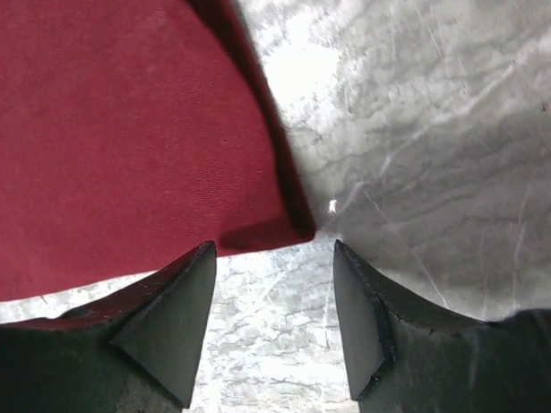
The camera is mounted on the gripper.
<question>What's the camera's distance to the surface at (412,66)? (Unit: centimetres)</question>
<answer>11.5 cm</answer>
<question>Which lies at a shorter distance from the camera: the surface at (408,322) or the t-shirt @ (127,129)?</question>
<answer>the surface at (408,322)</answer>
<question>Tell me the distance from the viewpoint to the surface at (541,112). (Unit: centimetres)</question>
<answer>10.5 cm</answer>
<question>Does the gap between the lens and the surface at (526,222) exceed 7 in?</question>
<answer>no</answer>
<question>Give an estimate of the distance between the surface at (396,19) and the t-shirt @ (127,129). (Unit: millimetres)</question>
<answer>126 mm</answer>
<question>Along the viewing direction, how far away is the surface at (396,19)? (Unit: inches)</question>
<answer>4.4 in</answer>
